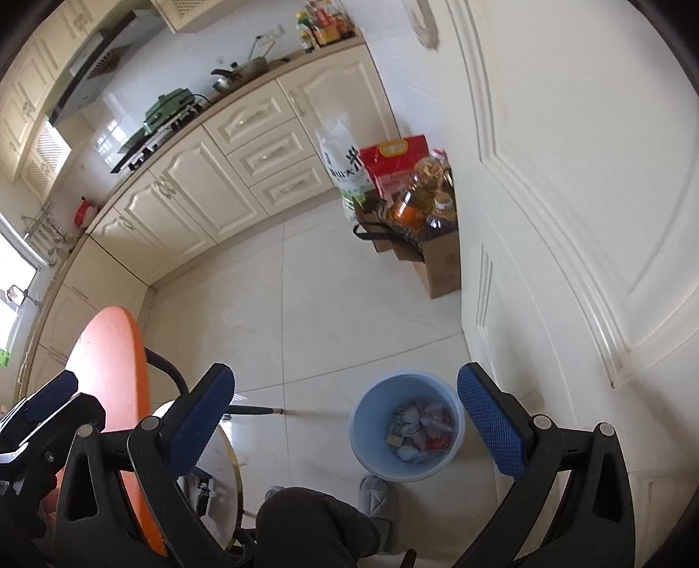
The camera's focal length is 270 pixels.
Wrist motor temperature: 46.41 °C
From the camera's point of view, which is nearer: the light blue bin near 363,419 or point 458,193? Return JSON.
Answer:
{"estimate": "point 458,193"}
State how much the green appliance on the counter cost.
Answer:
Can't tell from the photo.
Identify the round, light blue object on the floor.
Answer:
It is a trash bin with some rubbish inside.
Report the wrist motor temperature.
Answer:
46.41 °C
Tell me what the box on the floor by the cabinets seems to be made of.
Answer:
It seems to be made of cardboard.
